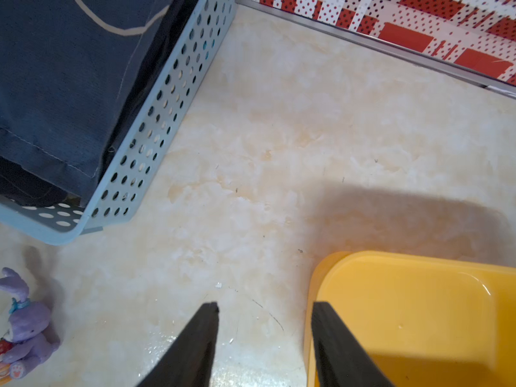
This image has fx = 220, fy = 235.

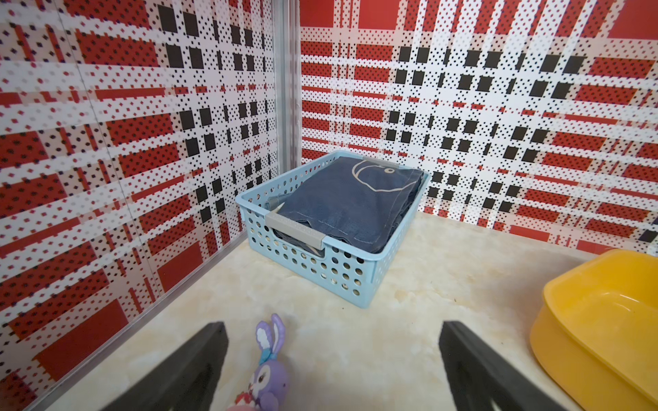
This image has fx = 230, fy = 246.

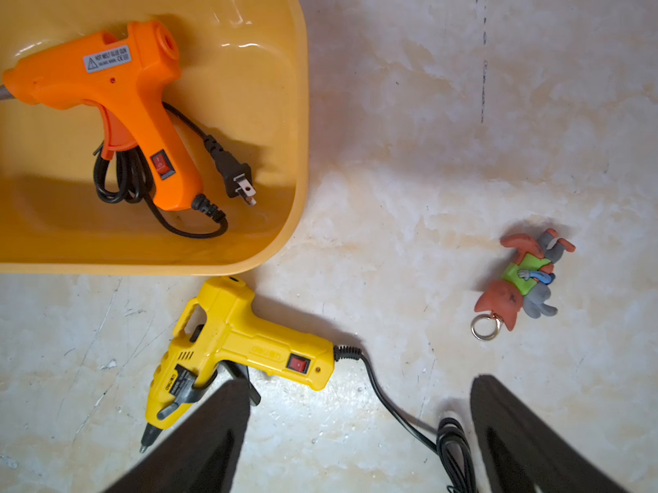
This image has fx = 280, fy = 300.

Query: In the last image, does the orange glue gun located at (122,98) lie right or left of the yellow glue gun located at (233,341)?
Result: left
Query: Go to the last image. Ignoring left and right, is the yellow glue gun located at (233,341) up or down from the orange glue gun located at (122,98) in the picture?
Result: down
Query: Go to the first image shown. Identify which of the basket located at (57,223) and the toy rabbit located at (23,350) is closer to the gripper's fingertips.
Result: basket
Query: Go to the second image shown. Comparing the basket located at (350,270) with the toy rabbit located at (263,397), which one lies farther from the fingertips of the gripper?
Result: basket
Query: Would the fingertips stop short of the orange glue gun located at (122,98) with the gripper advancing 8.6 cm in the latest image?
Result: Yes
